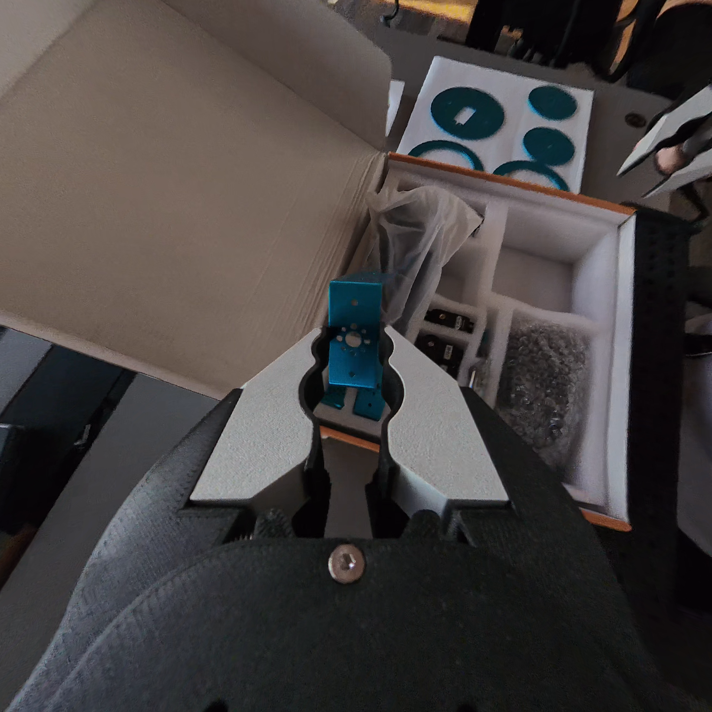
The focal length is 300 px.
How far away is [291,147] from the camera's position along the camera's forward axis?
30.8cm

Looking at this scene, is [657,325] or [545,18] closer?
[657,325]

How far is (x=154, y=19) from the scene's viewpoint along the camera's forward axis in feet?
0.903

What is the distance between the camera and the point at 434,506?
6.4 centimetres

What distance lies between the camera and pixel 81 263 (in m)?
0.223

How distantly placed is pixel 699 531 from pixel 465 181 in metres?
0.524

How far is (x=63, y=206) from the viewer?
0.736 ft

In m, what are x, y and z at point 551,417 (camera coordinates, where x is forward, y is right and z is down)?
(0.274, 0.180, 0.056)

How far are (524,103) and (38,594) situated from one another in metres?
0.906

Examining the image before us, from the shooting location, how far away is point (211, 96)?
0.284 metres

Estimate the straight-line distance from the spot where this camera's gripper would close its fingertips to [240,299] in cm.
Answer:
15.4

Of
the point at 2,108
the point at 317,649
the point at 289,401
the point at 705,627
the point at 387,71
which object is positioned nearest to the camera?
the point at 317,649

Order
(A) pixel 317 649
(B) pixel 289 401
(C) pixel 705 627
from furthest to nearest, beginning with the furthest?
1. (C) pixel 705 627
2. (B) pixel 289 401
3. (A) pixel 317 649

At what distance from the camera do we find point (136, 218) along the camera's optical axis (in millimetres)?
242

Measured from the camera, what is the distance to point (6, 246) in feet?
0.682

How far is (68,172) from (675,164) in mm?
628

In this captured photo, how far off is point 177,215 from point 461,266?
30.2cm

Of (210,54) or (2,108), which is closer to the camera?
(2,108)

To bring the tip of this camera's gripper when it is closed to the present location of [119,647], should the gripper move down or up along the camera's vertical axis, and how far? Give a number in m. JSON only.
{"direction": "down", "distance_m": 0.055}

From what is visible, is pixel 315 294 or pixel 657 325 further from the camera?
pixel 657 325

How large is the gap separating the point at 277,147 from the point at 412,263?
18.1 cm

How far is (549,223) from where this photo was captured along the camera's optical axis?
1.167 feet

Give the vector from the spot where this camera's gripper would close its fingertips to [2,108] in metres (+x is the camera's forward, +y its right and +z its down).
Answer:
(0.067, -0.259, -0.168)

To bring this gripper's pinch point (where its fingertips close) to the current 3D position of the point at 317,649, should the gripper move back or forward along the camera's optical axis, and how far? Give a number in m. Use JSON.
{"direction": "back", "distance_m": 0.111}

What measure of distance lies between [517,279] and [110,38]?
0.479 metres

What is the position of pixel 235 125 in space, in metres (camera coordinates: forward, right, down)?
(0.289, -0.116, -0.223)

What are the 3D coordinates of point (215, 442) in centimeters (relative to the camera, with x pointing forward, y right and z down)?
(7.7, -3.6, 2.2)
